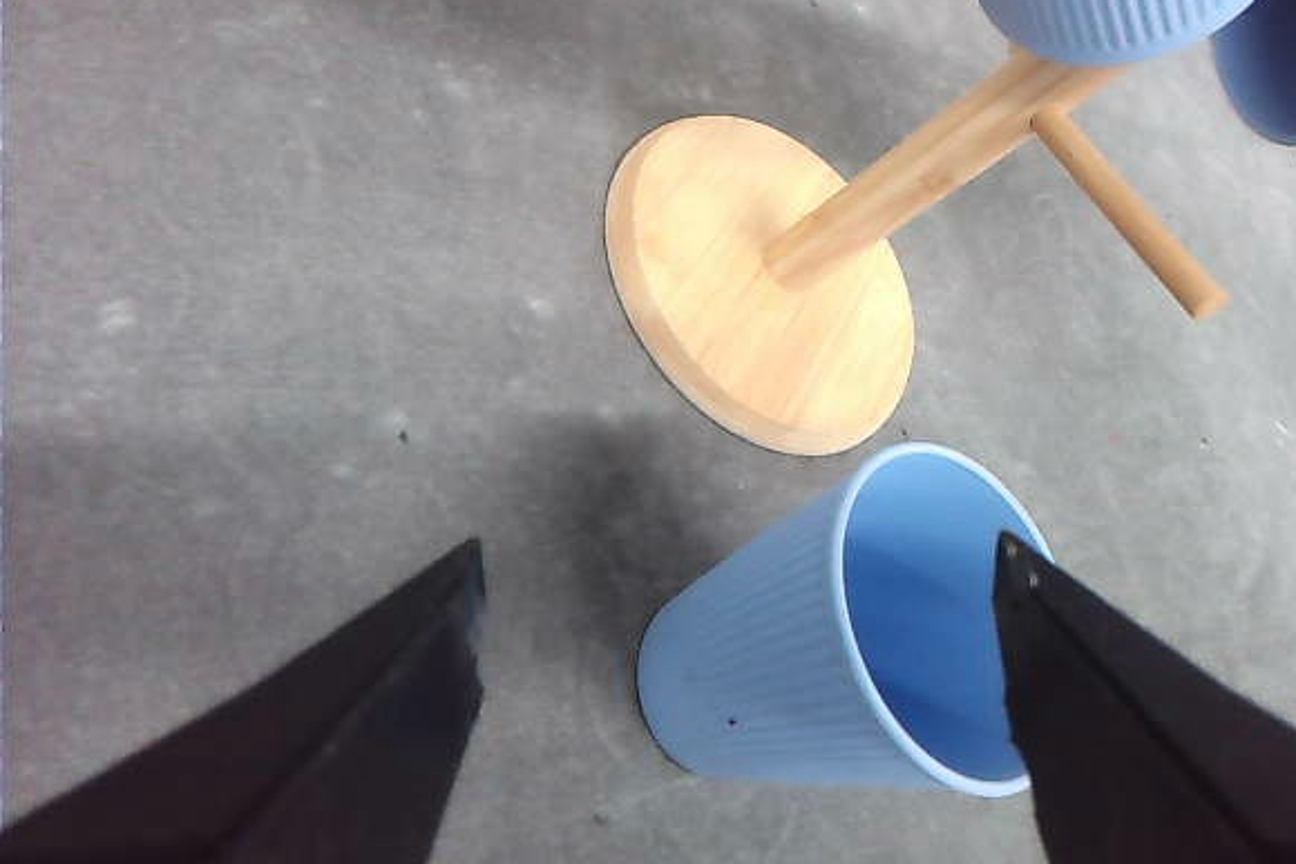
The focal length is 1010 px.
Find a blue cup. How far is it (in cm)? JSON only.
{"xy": [832, 657], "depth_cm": 22.8}
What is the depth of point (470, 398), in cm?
31.9
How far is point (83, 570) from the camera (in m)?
0.24
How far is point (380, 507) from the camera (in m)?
0.29
